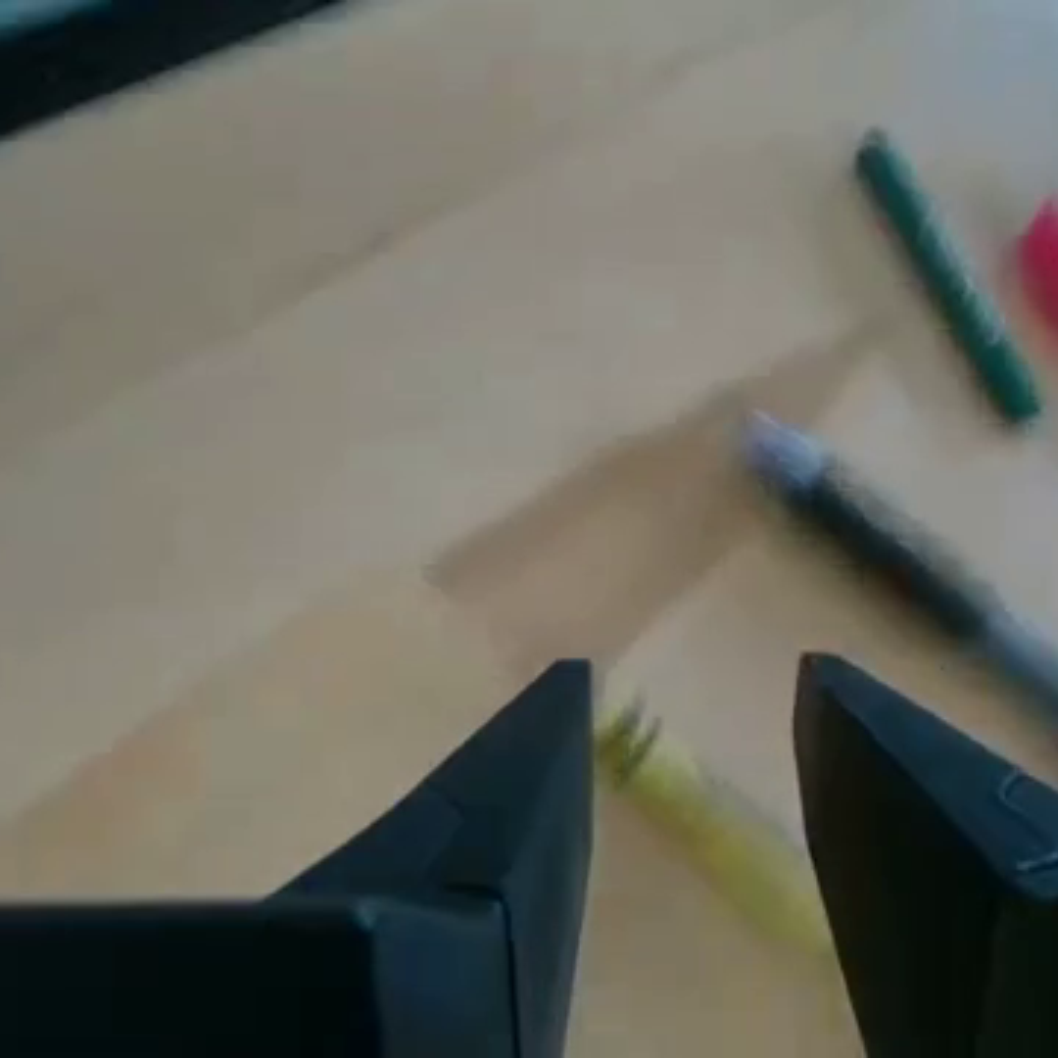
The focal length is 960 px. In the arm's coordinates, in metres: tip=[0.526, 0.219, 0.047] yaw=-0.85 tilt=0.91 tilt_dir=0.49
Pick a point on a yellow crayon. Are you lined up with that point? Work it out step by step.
Yellow crayon: at (706, 830)
Spot straight below the gripper: (603, 777)
Gap right in the picture ≈ 0.015 m
Gap up in the picture ≈ -0.007 m
Picture right, in the arm's axes = (cos(yaw), sin(yaw)) = (cos(-0.85), sin(-0.85)) = (0.660, -0.751)
Picture up, in the arm's axes = (-sin(yaw), cos(yaw)) = (0.751, 0.660)
Move = gap right * picture right + gap up * picture up = 0.015 * (0.660, -0.751) + (-0.007) * (0.751, 0.660) = (0.005, -0.016) m
New position = tip + move = (0.526, 0.219) + (0.005, -0.016) = (0.531, 0.203) m
Distance to move = sqrt(0.005^2 + (-0.016)^2) = 0.017 m
Lined up (within 0.02 m)? 0.017 < 0.02, so yes
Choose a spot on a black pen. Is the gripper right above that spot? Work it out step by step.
Black pen: at (938, 601)
Spot straight below the gripper: (603, 777)
Gap right in the picture ≈ 0.059 m
Gap up in the picture ≈ 0.034 m
Picture right, in the arm's axes = (cos(yaw), sin(yaw)) = (cos(-0.85), sin(-0.85)) = (0.660, -0.751)
Picture up, in the arm's axes = (-sin(yaw), cos(yaw)) = (0.751, 0.660)
Move = gap right * picture right + gap up * picture up = 0.059 * (0.660, -0.751) + 0.034 * (0.751, 0.660) = (0.064, -0.022) m
New position = tip + move = (0.526, 0.219) + (0.064, -0.022) = (0.590, 0.197) m
Distance to move = sqrt(0.064^2 + (-0.022)^2) = 0.068 m
Lined up (within 0.02 m)? 0.068 >= 0.02, so no
